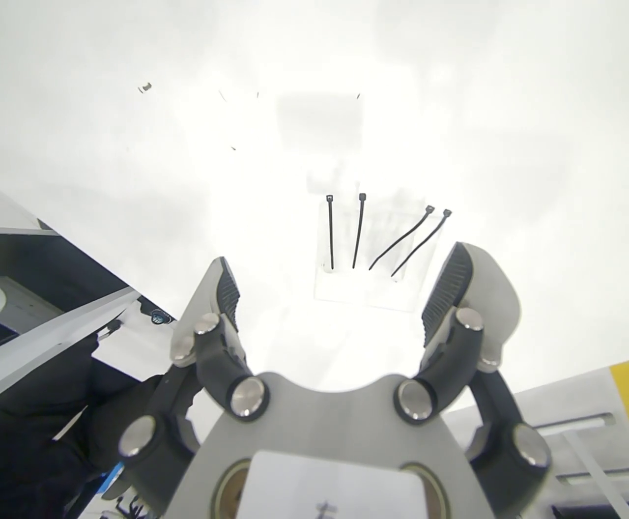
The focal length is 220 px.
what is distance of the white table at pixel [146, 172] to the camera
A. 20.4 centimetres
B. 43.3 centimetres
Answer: A.
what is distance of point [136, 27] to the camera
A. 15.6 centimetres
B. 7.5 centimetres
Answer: A.
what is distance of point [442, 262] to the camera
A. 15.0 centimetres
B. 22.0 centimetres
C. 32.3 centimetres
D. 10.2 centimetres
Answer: B.
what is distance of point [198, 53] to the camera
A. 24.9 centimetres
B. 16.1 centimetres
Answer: B.
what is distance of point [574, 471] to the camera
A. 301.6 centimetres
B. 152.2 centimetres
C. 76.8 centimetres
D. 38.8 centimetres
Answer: B.
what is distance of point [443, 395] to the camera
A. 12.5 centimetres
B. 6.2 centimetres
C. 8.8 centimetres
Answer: B.
